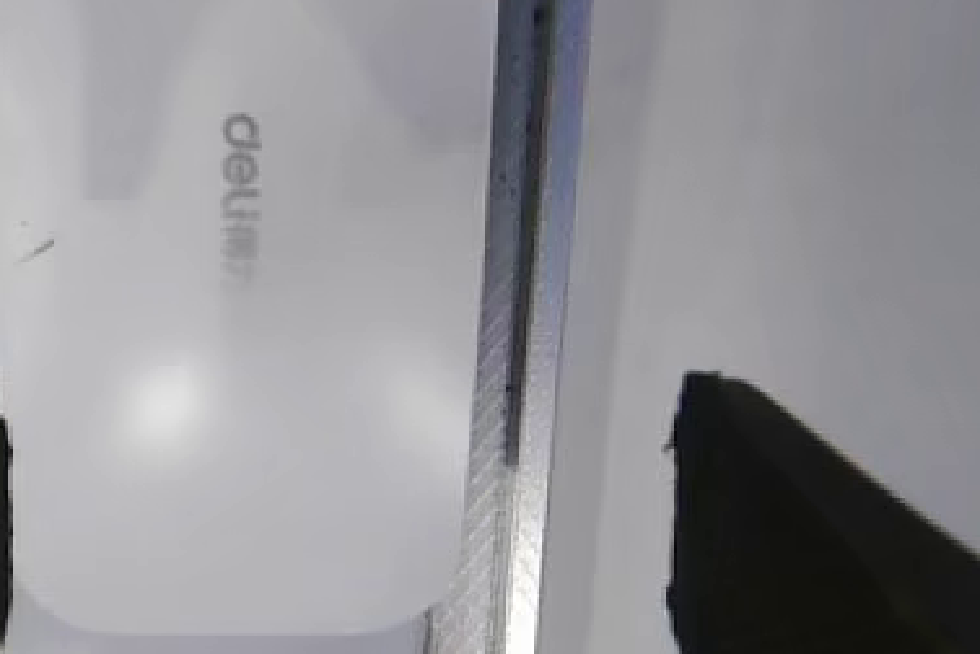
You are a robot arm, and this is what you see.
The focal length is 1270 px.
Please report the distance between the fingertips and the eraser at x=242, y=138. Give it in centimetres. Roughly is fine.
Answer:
6 centimetres
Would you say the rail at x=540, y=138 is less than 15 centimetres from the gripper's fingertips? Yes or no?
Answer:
Yes
